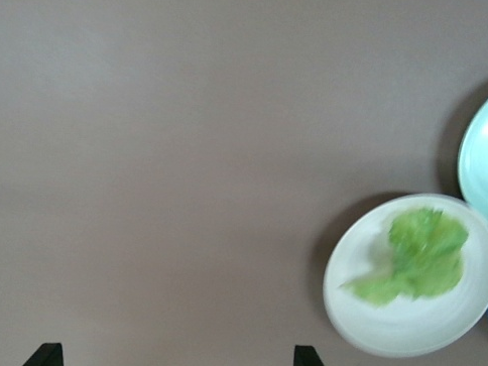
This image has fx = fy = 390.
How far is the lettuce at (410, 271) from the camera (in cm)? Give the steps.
Physical span: about 14.1 cm
Edge pixels: (386, 304), (451, 218)
Span in pixels = sqrt((451 - 386)^2 + (304 - 218)^2) = 108 px
Depth = focal length * physical span / span in pixels = 390 * 14.1 / 108 = 50.9 cm
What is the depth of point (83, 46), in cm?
46.0
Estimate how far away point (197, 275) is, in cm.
54.0
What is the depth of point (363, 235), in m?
0.512
